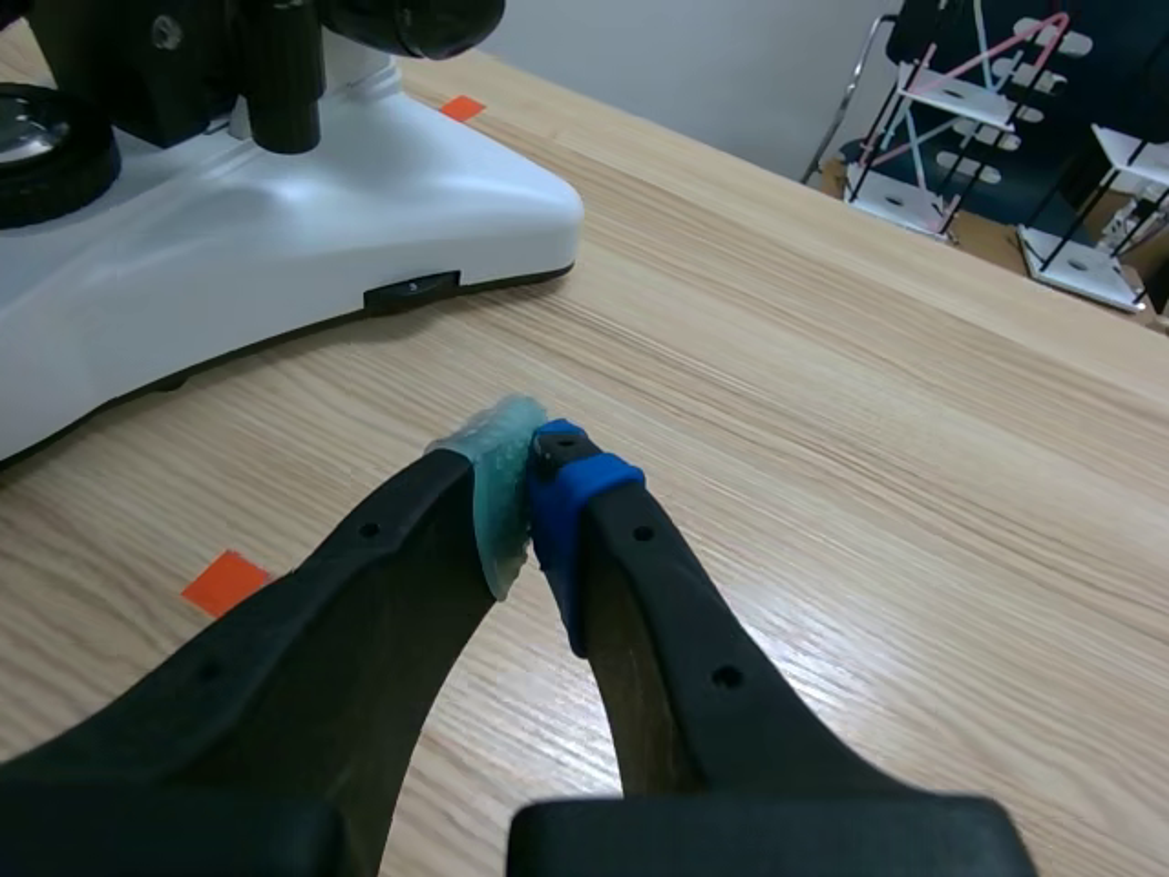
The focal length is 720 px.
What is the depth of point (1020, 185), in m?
1.096
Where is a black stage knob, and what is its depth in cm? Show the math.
Pixel: (285, 101)
Edges: (240, 77), (324, 77)
Size in the image = 324 - 240 = 84 px
Real size: about 2.5 cm
Distance from the camera = focal length * real size / size in the image = 720 * 2.5 / 84 = 21.4 cm
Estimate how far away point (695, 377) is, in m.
0.325
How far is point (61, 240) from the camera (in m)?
0.208
